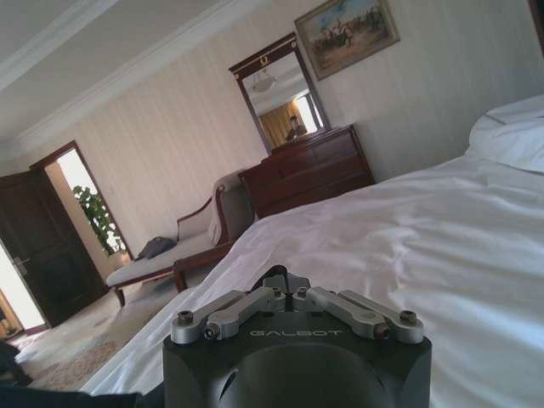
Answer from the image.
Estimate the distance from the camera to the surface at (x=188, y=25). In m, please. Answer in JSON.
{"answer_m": 3.36}

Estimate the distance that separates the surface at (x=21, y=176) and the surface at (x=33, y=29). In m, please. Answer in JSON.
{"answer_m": 2.40}

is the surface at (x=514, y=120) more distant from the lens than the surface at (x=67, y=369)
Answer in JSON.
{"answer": false}

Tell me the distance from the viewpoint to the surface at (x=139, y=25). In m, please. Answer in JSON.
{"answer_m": 3.04}

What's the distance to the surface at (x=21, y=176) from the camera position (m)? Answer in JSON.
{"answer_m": 4.34}

